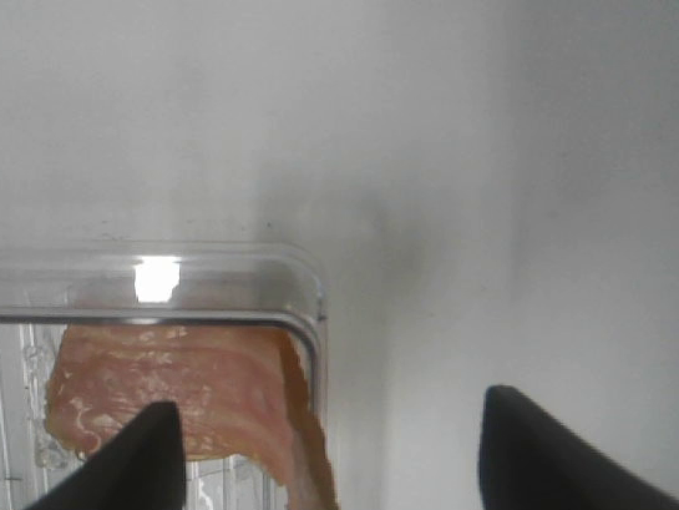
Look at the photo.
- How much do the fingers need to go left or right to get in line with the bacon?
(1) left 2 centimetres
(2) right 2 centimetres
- (1) left 2 centimetres
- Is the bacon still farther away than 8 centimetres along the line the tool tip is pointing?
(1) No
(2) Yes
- (1) No
